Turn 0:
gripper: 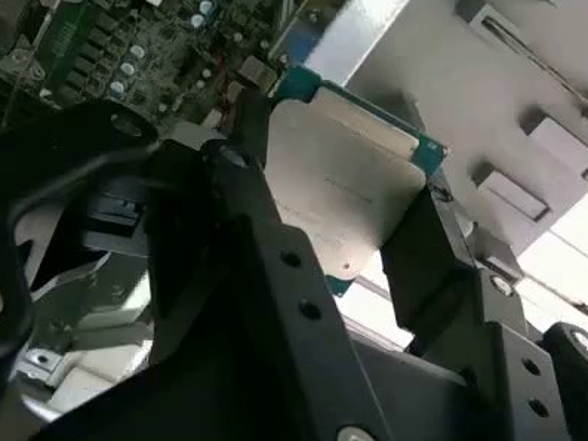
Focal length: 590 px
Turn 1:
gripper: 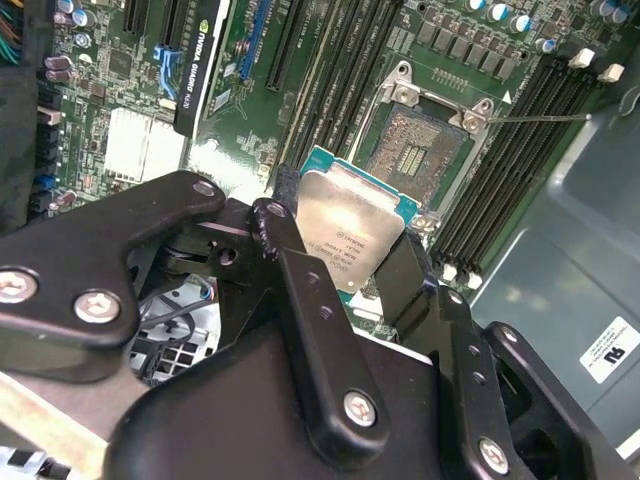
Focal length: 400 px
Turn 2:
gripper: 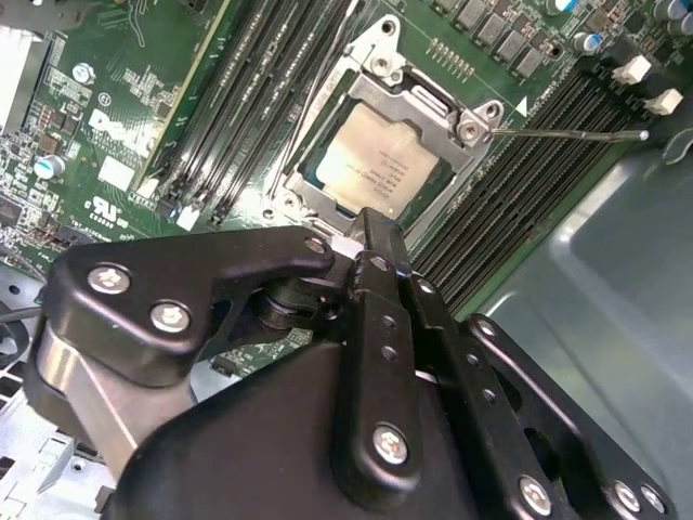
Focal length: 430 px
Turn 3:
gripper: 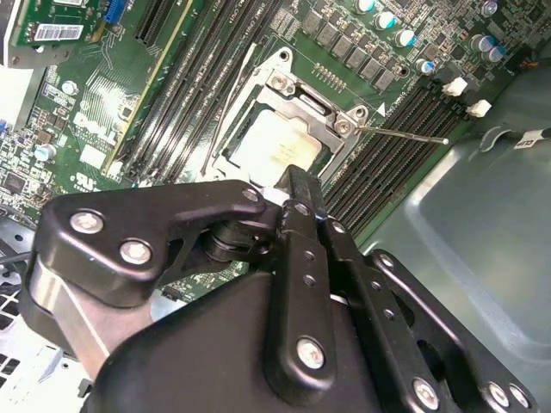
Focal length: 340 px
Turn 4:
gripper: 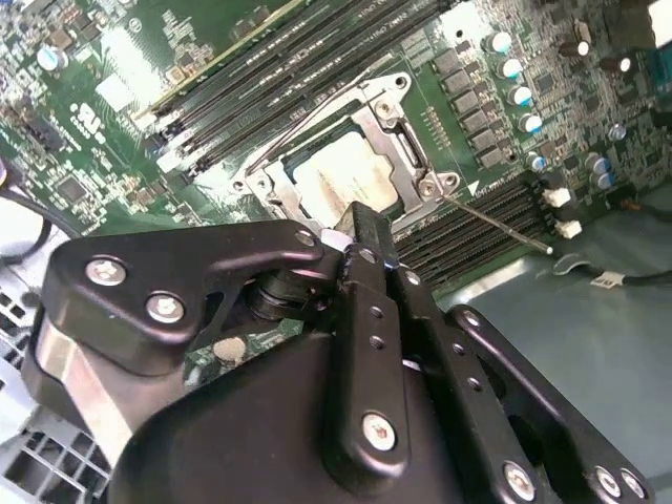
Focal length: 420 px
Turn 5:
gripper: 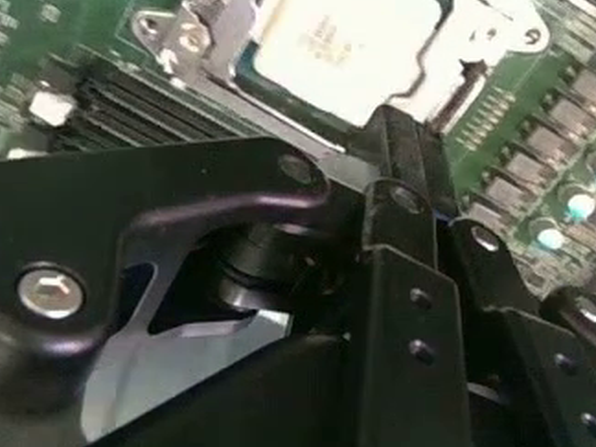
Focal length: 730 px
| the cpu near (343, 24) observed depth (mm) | 198 |
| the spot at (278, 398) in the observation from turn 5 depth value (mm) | 78 |
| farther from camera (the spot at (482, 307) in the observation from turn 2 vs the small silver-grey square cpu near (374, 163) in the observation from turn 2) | spot at (482, 307) in the observation from turn 2 |
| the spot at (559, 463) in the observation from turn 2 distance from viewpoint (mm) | 93 |
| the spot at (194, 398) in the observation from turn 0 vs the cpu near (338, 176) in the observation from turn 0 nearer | spot at (194, 398) in the observation from turn 0 |
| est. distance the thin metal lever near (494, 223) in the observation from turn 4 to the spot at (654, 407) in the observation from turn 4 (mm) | 111 |
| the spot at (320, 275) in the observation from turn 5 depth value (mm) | 115 |
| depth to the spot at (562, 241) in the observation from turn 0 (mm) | 435 |
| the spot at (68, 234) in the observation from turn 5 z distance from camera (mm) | 80 |
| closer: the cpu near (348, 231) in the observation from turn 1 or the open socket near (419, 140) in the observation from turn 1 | cpu |
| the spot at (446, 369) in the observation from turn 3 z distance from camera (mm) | 92 |
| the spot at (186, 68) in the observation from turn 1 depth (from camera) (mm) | 166 |
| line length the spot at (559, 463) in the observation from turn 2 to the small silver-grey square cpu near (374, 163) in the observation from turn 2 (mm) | 131 |
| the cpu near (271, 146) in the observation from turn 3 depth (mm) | 207 |
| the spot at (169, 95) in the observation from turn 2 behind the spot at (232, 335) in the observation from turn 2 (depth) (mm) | 79 |
